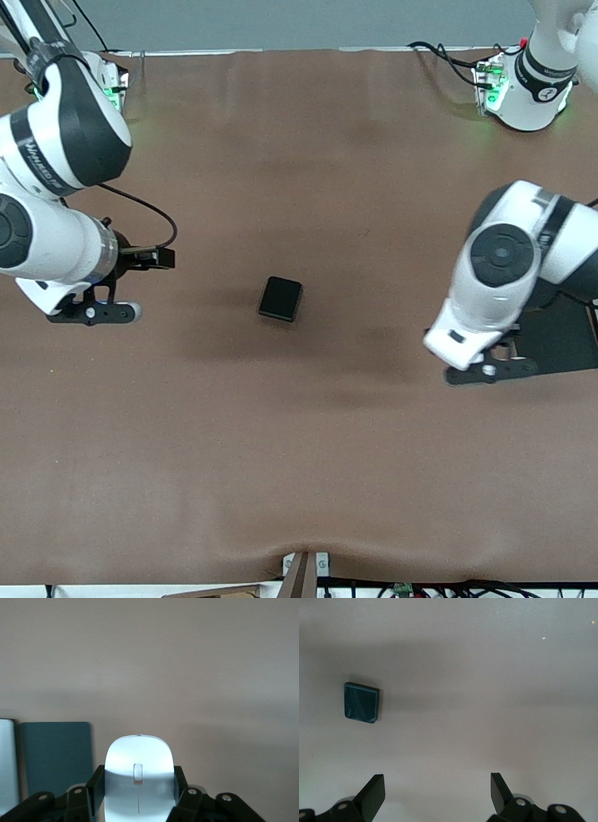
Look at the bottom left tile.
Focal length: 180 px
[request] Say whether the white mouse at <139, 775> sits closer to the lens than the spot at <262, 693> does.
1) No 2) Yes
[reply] 2
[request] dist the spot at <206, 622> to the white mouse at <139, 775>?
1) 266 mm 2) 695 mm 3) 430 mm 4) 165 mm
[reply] 1
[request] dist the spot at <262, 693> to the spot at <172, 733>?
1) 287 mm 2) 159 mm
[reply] 2
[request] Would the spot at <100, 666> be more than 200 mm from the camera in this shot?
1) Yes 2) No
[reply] 1
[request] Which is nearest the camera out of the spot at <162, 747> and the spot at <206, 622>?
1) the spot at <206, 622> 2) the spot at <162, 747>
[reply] 2
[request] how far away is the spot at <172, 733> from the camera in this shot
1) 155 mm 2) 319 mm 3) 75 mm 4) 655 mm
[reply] 2
